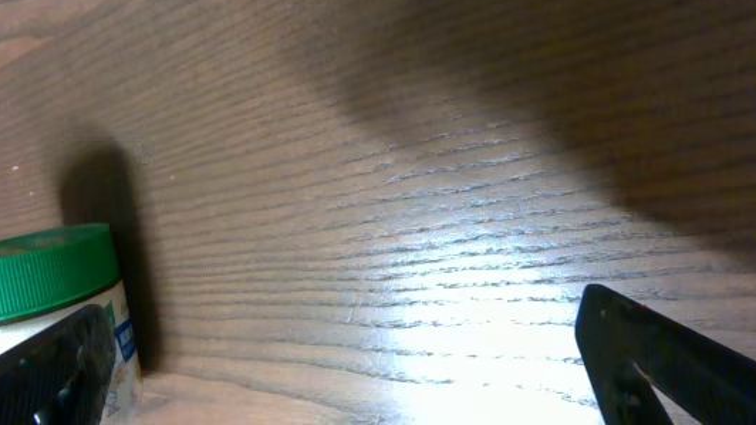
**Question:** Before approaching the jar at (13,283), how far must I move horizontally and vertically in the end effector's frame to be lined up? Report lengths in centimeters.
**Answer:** Move the gripper 11.7cm to the left and 3.7cm down.

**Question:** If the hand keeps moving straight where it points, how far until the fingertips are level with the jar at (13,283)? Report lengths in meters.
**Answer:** 0.062m in the pointing direction.

